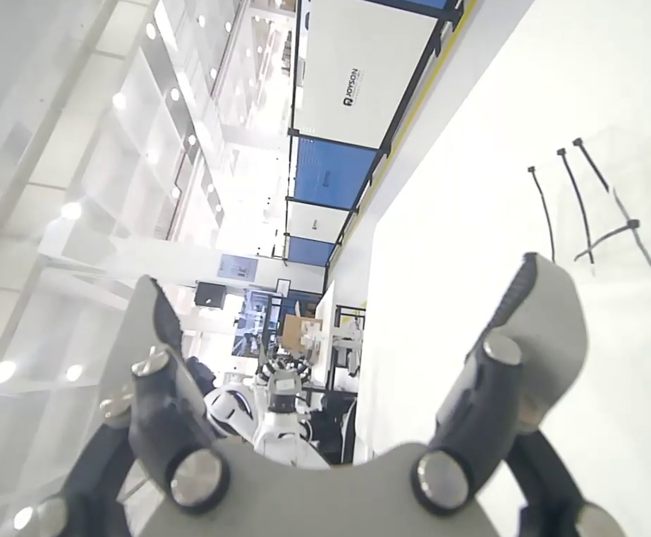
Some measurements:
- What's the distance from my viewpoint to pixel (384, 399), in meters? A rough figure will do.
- 0.71 m.
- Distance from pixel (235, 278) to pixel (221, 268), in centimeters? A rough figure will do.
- 23 cm.
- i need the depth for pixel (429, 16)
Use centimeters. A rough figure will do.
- 204 cm.
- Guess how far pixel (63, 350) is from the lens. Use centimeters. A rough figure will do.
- 375 cm.
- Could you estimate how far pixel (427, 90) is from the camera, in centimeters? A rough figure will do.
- 257 cm.
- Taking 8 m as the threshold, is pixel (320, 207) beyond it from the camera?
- Nope.
